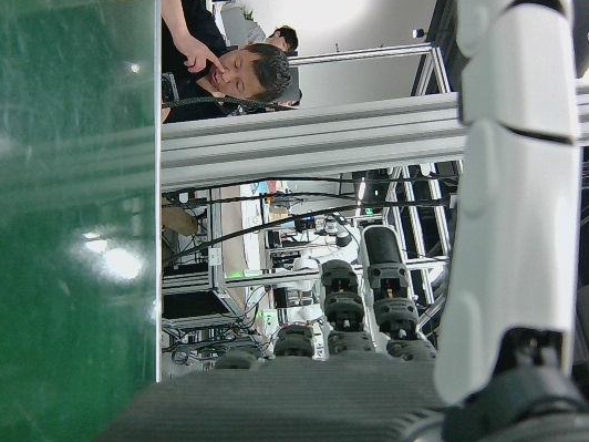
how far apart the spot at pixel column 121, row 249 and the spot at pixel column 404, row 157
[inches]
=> That's roughly 12.5 in.
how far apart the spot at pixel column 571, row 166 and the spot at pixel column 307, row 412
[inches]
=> That's roughly 2.2 in.
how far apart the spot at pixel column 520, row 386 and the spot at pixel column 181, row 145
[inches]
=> That's roughly 18.3 in.
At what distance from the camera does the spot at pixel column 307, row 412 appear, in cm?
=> 8.8 cm from the camera.
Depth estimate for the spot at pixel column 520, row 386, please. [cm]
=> 6.1 cm from the camera.
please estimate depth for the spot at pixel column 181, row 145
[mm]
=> Close to 495 mm.
